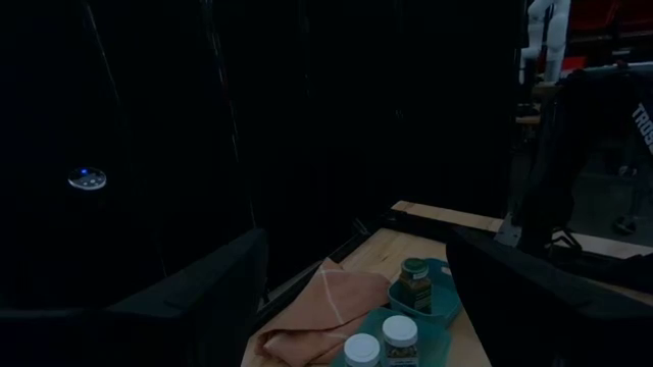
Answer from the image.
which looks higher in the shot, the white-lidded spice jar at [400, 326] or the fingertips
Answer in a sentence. In the shot, the fingertips appear higher than the white-lidded spice jar at [400, 326].
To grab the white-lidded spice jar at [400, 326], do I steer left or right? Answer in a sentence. The white-lidded spice jar at [400, 326] is positioned to the gripper's right.
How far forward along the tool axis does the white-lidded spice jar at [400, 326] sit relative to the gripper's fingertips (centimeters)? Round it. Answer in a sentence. The approach depth from the fingertips to the white-lidded spice jar at [400, 326] is about 25 cm.
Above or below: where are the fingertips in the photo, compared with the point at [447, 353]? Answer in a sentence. In the photo, the fingertips are above the point at [447, 353].
